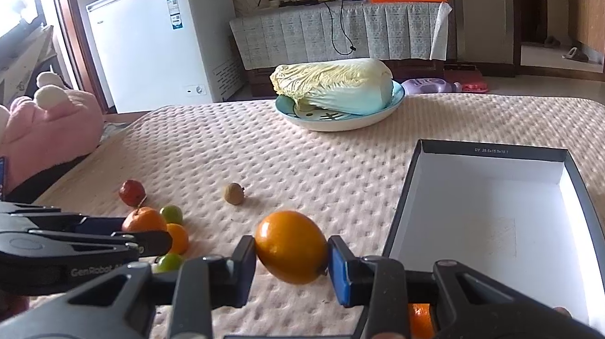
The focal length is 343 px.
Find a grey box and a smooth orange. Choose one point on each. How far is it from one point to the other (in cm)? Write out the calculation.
Grey box: pixel (574, 174), depth ≈ 24.0 cm
Smooth orange: pixel (292, 247), depth ≈ 12.8 cm
Gap across the image ≈ 26.9 cm
Depth gap = 24.0 − 12.8 = 11.2 cm
Straight-line distance = √(gap across the image² + depth gap²) = √(26.9² + 11.2²) = 29.1 cm
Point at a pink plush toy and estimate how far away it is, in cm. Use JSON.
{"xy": [30, 125], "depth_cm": 46.4}
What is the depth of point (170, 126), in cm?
61.2
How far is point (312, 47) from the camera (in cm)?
178.6
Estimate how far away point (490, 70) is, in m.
1.833
